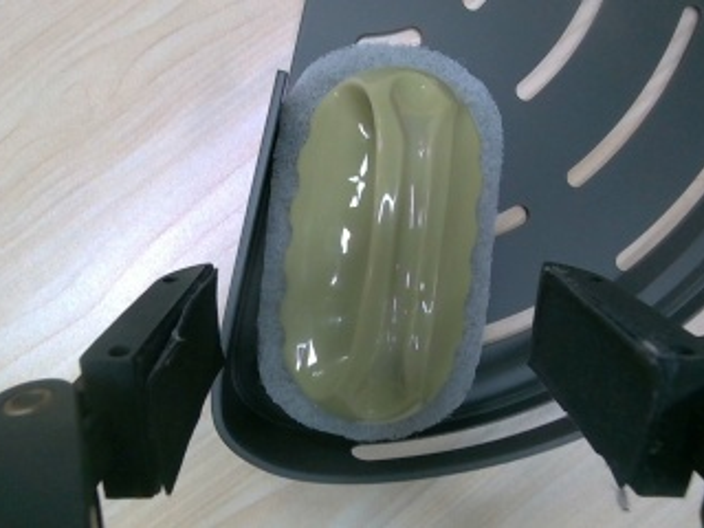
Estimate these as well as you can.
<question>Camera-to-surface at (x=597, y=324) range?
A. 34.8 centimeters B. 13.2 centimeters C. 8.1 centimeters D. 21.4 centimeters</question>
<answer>C.</answer>
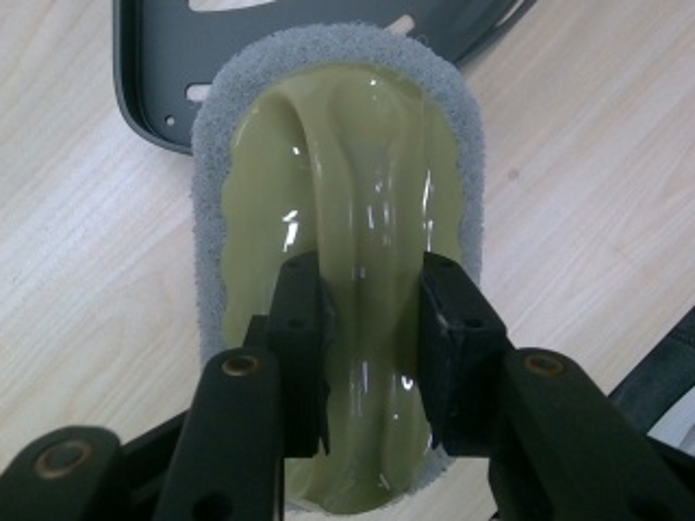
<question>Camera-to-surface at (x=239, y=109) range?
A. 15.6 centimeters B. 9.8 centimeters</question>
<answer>B.</answer>
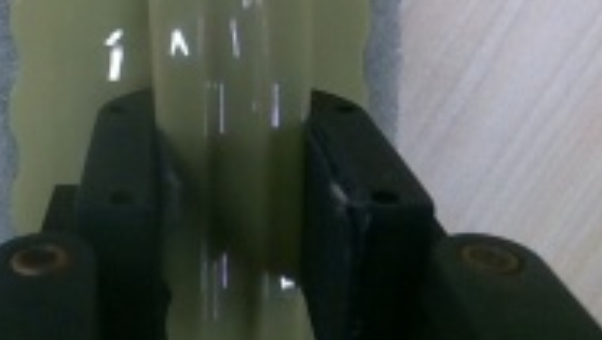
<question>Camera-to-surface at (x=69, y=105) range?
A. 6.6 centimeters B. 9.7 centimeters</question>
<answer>B.</answer>
